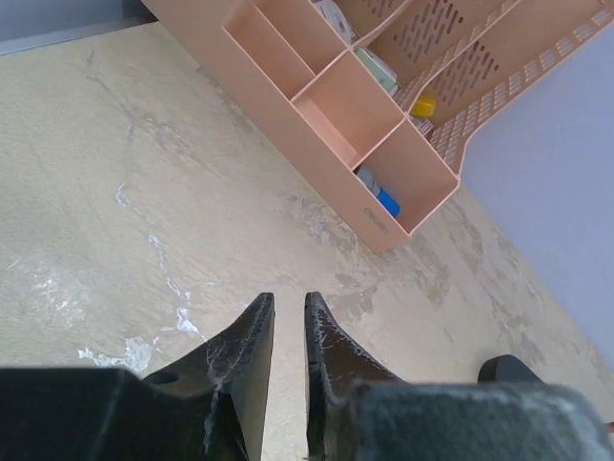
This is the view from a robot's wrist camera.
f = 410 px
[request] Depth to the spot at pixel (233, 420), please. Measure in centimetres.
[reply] It's roughly 6.8 centimetres from the lens.
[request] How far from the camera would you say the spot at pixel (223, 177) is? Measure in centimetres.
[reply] Estimated at 32.2 centimetres.
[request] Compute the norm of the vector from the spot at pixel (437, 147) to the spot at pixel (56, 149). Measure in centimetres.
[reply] Looks like 43.2 centimetres.
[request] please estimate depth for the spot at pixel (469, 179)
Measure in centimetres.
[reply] It's roughly 65.7 centimetres from the lens.
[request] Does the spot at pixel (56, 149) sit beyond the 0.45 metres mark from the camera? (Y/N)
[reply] N
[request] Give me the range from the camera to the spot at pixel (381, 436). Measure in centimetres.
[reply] I'd estimate 3.0 centimetres.
